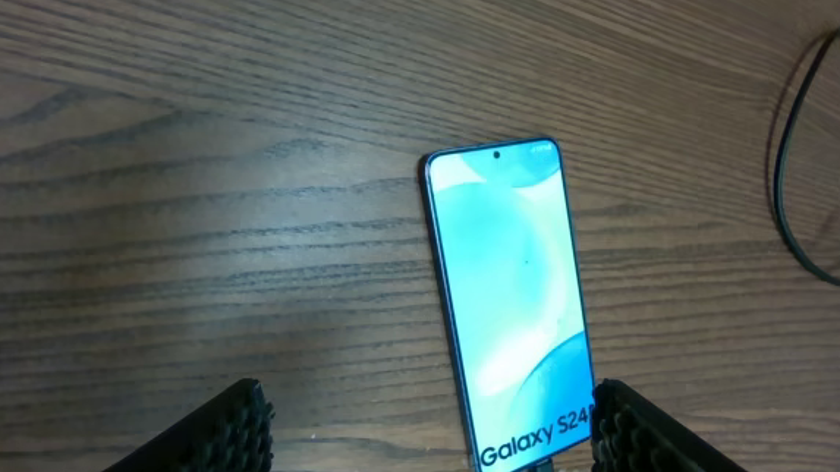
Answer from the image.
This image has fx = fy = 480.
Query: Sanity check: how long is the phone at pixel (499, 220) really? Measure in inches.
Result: 6.2 inches.
